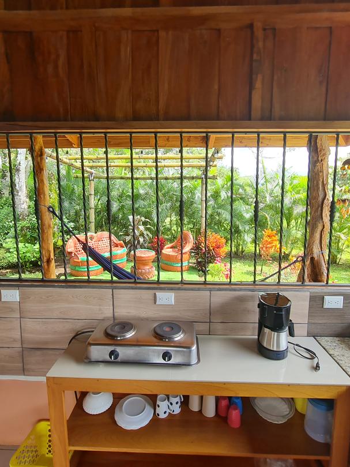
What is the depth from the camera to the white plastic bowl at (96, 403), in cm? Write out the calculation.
Edges: (82, 403), (112, 403)
Physical size parallel to the image plane ~ 14.6 cm
Apparent size = 112 - 82 = 30 px
Focal length ~ 250 px
Distance from the camera = focal length * physical size / apparent size = 250 * 14.6 / 30 = 121.7 cm
